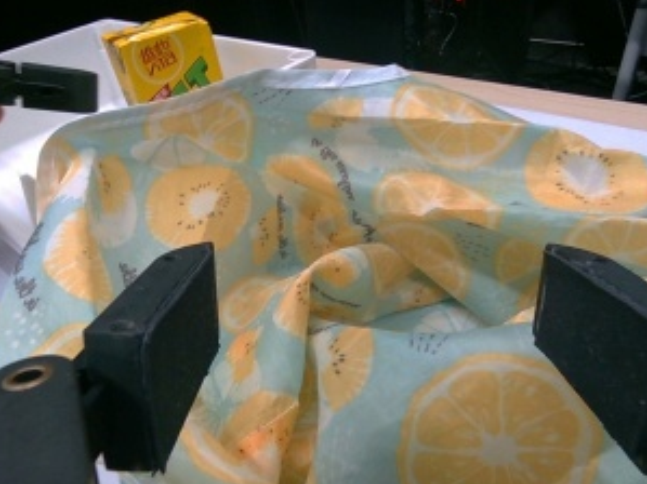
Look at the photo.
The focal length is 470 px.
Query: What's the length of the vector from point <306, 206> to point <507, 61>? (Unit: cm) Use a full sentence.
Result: The estimated distance from point <507, 61> to point <306, 206> is 166.2 centimetres.
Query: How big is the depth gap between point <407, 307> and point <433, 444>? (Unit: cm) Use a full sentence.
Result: How much farther point <407, 307> is than point <433, 444> from the camera: 10.6 centimetres.
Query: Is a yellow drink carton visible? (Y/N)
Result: Y.
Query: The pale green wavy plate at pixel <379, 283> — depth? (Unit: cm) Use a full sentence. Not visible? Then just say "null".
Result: null
